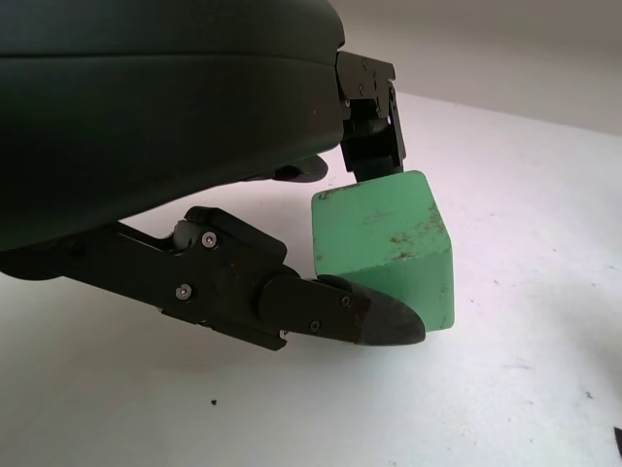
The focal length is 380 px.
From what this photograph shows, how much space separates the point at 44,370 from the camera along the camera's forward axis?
0.141 metres

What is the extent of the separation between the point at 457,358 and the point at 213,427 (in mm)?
95

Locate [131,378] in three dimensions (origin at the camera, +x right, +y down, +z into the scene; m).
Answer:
(-0.066, 0.055, 0.140)

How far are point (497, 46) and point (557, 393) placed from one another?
1.580ft

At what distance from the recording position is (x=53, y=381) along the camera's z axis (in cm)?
13.8

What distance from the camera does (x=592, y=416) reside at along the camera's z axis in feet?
0.446

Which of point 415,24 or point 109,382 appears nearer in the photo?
point 109,382

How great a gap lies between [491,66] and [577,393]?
0.468m

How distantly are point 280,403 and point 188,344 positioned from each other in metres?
0.045

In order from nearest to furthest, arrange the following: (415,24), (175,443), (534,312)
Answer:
(175,443), (534,312), (415,24)

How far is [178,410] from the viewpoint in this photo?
0.432ft

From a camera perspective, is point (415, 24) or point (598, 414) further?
point (415, 24)

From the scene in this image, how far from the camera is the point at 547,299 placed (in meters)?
0.183

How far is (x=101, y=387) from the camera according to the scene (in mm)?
137

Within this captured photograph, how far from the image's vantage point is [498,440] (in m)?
0.126

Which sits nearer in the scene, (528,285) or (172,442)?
(172,442)

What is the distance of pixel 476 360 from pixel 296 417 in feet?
0.245

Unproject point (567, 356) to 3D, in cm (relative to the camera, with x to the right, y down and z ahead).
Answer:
(10.7, 5.2, 15.6)

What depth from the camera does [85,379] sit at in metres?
0.139

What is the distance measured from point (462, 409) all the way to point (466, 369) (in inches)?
0.70

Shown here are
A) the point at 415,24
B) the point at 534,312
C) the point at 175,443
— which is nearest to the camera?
the point at 175,443

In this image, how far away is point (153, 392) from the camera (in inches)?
5.37

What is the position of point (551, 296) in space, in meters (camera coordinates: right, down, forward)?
(0.118, 0.032, 0.185)
